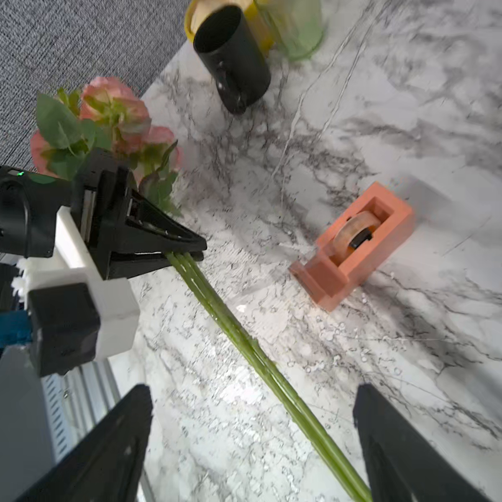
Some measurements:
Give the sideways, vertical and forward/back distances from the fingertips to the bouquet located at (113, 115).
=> Left by 15.7 centimetres, up by 6.8 centimetres and forward by 26.8 centimetres
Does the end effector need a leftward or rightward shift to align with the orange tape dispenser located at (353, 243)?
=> Right
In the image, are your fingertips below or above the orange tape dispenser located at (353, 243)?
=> Below
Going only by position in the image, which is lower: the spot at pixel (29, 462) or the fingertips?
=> The spot at pixel (29, 462)
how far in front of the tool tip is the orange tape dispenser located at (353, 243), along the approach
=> About 16.6 centimetres
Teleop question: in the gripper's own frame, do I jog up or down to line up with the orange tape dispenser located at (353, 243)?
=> Down
